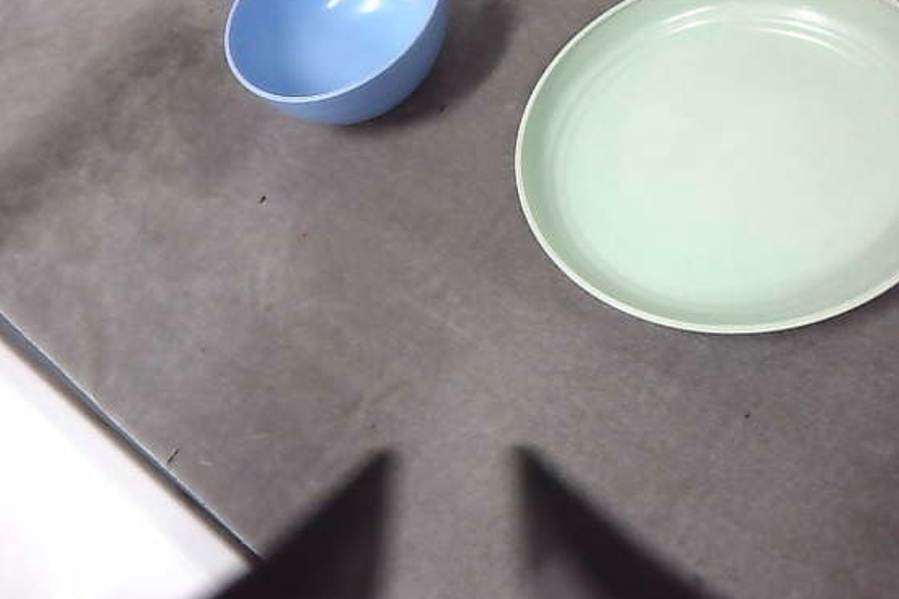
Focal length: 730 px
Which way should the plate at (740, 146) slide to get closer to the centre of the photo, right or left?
left
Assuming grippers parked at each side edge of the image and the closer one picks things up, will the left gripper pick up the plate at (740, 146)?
no
